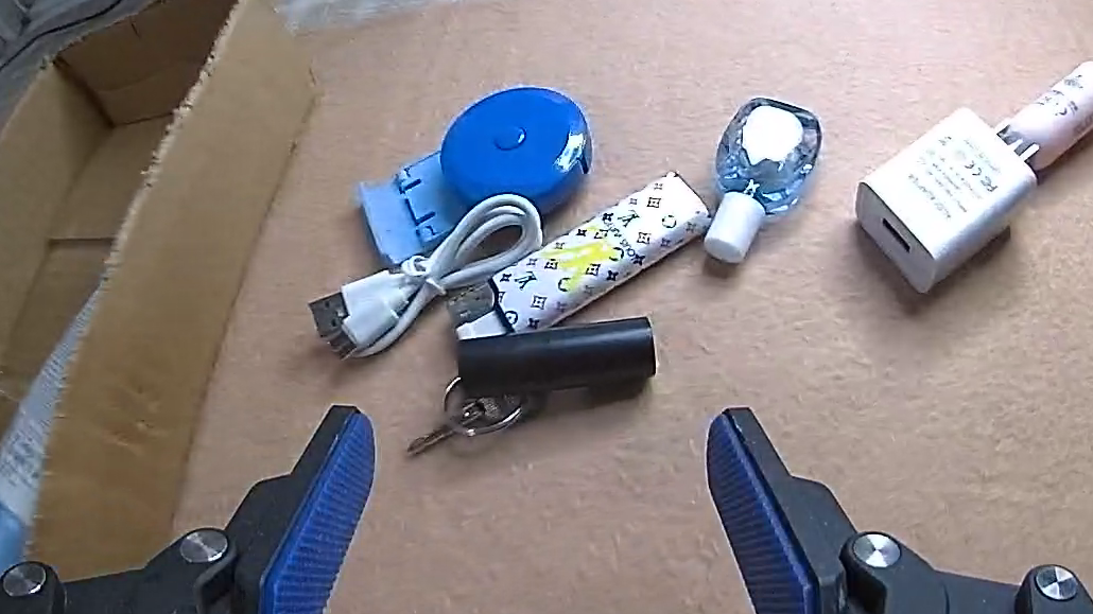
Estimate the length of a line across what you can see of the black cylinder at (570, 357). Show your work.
True size ≈ 5.2 cm
Edge pixels: (457, 371), (653, 348)
Size in pixels = sqrt((653 - 457)^2 + (371 - 348)^2) = 197 px
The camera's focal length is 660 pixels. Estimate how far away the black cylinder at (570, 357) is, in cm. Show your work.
Depth = focal length * true size / size in pixels = 660 * 5.2 / 197 = 17.4 cm
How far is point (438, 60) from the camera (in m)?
0.271
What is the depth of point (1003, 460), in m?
0.137
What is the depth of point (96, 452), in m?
0.149
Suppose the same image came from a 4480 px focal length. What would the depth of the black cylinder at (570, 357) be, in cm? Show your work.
Depth = focal length * true size / size in pixels = 4480 * 5.2 / 197 = 118.3 cm
